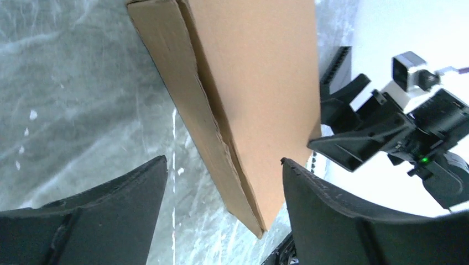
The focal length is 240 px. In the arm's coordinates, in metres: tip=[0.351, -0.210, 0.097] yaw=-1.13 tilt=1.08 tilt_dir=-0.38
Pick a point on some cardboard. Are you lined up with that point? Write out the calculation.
Cardboard: at (232, 48)
Where the gripper would land if it went straight down: (145, 140)
Offset right in the image ~ 0.028 m
Offset up in the image ~ 0.071 m
Image right, in the arm's axes = (cos(yaw), sin(yaw)) = (cos(-1.13), sin(-1.13)) = (0.427, -0.904)
Image up, in the arm's axes = (-sin(yaw), cos(yaw)) = (0.904, 0.427)
Move = offset right * image right + offset up * image up = 0.028 * (0.427, -0.904) + 0.071 * (0.904, 0.427) = (0.076, 0.005) m
Target = tip + move = (0.351, -0.210) + (0.076, 0.005) = (0.427, -0.205) m
Length of the move = sqrt(0.076**2 + 0.005**2) = 0.076 m
Lined up (within 0.02 m)? 0.076 >= 0.02, so no
